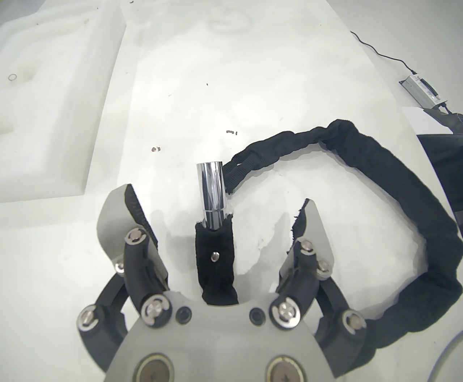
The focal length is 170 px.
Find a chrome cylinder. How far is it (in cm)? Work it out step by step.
Location: (209, 171)
Opposite edges: (209, 162), (216, 229)
Size in the image = sqrt((216 - 209)^2 + (229 - 162)^2) = 67 px
Physical size ≈ 4.7 cm
Distance = focal length * physical size / size in the image = 170 * 4.7 / 67 = 11.9 cm
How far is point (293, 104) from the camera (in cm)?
19.3
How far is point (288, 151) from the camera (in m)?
0.158
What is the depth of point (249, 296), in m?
0.129
